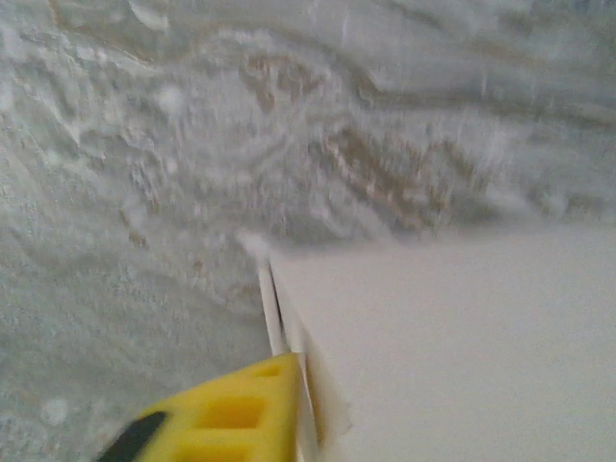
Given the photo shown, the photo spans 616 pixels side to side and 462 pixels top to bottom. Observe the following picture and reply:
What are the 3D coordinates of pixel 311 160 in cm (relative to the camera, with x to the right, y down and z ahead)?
(-0.1, -4.2, 22.5)

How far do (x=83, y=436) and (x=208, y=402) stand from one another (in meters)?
0.132

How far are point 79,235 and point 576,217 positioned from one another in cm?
29.0

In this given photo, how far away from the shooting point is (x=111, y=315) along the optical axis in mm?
177

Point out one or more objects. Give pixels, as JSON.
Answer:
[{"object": "paper box", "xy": [452, 346]}]

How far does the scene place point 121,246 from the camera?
0.190 m

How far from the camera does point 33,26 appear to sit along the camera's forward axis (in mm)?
232

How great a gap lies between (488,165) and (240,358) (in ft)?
0.629

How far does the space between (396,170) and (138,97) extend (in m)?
0.161

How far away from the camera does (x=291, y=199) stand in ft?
0.701

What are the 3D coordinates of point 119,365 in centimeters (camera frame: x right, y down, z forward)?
(-8.8, 6.1, 17.0)

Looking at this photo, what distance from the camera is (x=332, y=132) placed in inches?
9.25

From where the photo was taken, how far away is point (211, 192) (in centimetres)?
20.8

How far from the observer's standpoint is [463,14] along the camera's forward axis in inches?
11.67

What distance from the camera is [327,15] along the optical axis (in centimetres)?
27.3

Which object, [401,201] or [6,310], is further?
[401,201]

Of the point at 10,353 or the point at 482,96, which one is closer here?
the point at 10,353
